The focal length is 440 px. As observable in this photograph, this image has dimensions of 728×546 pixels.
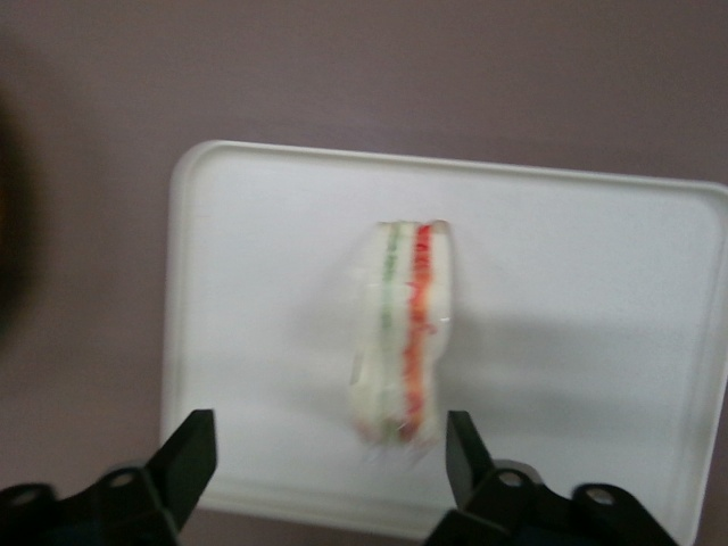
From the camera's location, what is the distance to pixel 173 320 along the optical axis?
322 millimetres

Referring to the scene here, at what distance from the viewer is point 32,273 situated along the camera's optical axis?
328mm

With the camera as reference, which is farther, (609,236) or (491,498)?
(609,236)

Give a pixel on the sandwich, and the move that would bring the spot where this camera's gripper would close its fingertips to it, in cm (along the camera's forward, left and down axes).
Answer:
(404, 330), offset (9.3, -3.4, -2.2)

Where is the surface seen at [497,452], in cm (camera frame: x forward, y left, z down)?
(31.2, -9.3, 12.3)

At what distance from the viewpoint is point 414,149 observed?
296 millimetres

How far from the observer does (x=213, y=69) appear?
0.302 meters

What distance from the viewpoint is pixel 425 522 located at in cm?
32.2

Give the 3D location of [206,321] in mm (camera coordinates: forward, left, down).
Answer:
(319, 117, 31)

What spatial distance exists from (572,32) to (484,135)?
83 mm

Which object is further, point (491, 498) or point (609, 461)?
point (609, 461)

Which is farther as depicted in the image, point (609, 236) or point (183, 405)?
point (183, 405)

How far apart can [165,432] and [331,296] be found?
0.167 m

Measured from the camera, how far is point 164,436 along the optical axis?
1.094 ft

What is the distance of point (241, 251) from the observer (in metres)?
0.312

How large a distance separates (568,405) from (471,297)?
0.101m

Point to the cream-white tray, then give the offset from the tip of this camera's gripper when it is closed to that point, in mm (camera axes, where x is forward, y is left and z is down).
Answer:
[251, 286], offset (150, 70, -47)

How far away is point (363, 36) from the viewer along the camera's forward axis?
291mm

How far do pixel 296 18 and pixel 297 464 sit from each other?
313 millimetres
